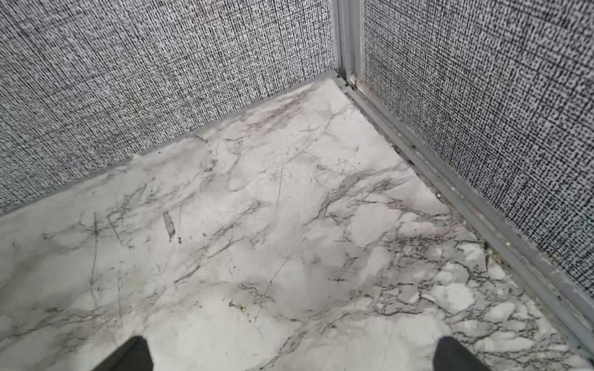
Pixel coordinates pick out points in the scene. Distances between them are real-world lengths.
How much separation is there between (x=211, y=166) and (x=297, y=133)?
13.4 centimetres

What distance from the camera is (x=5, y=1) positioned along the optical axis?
327 mm

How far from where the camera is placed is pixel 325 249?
31.3cm

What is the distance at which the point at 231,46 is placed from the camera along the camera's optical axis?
44.3 cm

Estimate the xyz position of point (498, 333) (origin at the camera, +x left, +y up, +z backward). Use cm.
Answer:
(-16.2, -11.2, -23.9)

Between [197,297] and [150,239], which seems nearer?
[197,297]

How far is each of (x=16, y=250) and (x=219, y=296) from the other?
0.326 m

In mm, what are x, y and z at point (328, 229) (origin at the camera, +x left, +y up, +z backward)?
(-35, -46, -328)

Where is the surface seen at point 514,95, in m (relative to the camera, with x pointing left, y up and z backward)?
(-0.210, 0.080, -0.288)

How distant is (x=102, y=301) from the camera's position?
0.323 meters

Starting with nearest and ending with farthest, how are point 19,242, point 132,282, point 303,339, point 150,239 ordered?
point 303,339 → point 132,282 → point 150,239 → point 19,242

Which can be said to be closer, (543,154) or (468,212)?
(543,154)

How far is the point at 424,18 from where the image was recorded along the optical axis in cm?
35.9

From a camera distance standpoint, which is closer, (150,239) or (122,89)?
(150,239)

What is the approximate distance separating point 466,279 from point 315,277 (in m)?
0.139

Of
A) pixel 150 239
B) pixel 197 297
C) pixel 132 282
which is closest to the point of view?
pixel 197 297

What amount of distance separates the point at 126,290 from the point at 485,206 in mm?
407

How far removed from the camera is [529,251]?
0.940 ft

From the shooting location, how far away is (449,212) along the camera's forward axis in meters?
0.315

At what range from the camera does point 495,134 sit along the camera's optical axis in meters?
0.325

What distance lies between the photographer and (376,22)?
424 mm

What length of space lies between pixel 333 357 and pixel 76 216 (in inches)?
15.50

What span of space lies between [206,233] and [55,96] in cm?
27.7
